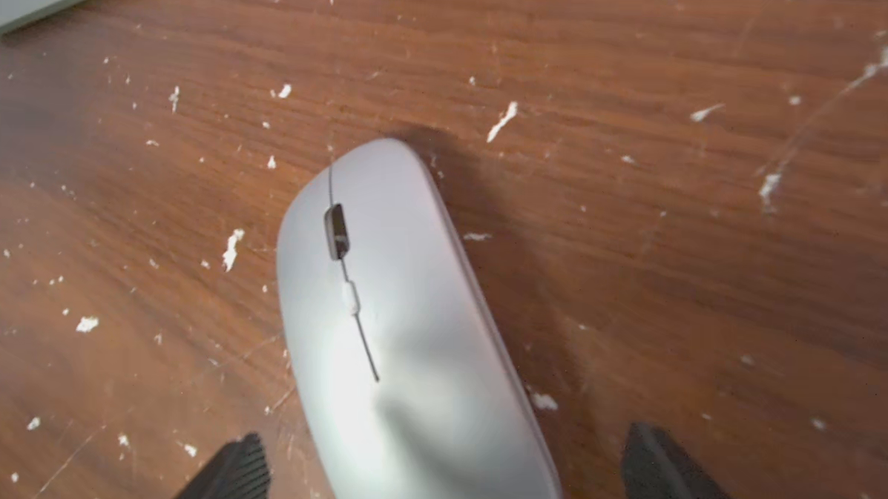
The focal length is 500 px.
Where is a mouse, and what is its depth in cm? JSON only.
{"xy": [432, 450], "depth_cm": 11.3}
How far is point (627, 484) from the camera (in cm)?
10.2
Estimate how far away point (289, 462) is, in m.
0.159
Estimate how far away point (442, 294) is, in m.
0.121
